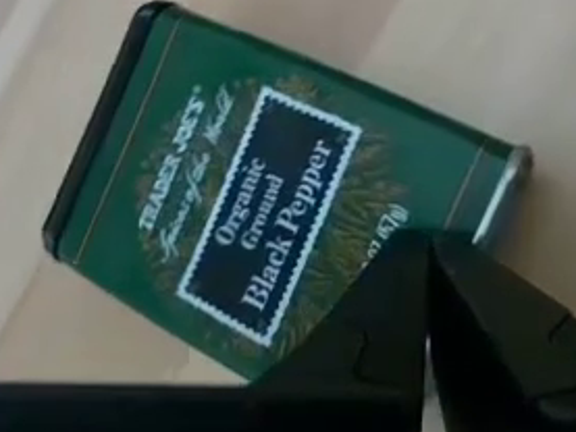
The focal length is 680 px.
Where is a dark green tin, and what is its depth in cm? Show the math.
Location: (252, 169)
Endpoints: (218, 361), (338, 73)
Apparent size = √((338 - 218)² + (361 - 73)²) = 312 px
Real size ≈ 5.5 cm
Depth = focal length · real size / apparent size = 680 · 5.5 / 312 = 12.0 cm
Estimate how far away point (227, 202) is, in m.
0.121
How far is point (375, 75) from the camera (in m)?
0.150
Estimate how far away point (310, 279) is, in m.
0.115
